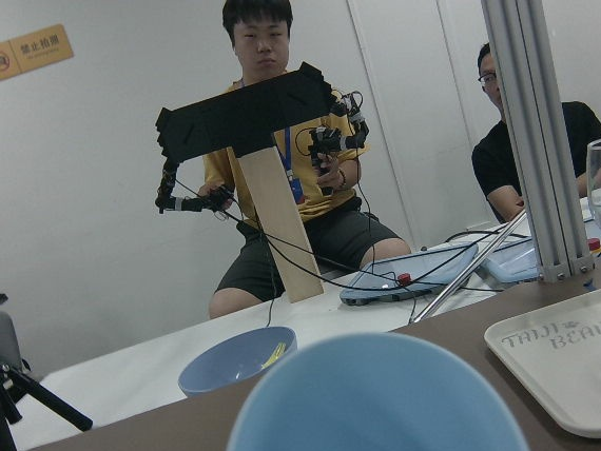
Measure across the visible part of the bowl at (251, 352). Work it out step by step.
Actual span ≈ 19.6 cm
Edge pixels: (178, 382), (295, 335)
Span in pixels = sqrt((295 - 178)^2 + (382 - 335)^2) = 126 px
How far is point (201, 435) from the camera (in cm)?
56.8
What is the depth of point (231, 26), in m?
1.526
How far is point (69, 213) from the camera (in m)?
2.399
